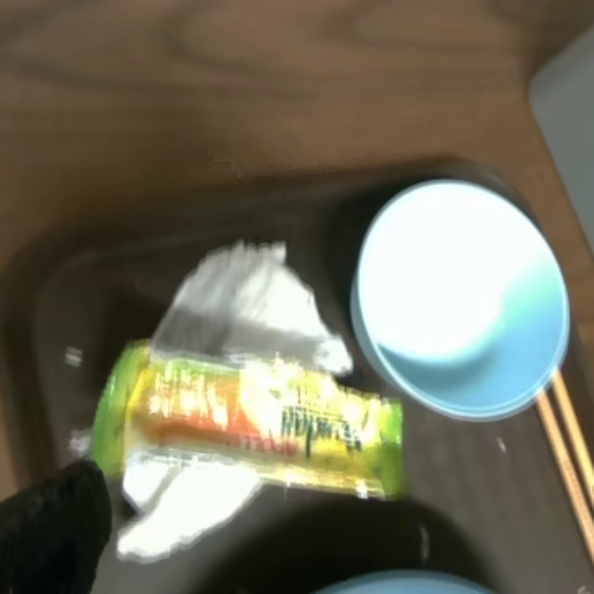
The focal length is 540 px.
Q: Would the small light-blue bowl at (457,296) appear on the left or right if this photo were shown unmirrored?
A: right
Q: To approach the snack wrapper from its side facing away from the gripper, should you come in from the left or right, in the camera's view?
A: left
